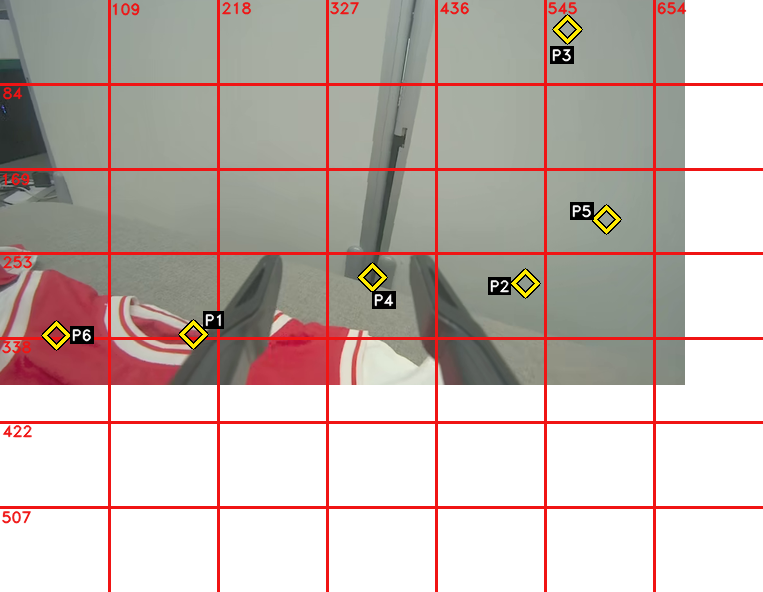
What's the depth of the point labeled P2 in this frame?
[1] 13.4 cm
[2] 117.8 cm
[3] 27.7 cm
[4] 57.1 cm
4
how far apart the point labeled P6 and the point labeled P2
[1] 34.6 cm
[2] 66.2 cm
2
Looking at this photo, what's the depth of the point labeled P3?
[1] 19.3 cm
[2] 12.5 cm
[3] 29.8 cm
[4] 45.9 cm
4
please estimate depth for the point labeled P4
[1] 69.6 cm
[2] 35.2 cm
1
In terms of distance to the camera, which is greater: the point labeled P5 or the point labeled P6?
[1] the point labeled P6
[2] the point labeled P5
2
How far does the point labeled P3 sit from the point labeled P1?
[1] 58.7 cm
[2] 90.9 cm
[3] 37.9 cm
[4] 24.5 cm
1
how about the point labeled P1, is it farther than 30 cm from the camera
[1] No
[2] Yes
1
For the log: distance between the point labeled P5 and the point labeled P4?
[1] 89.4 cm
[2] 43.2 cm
2
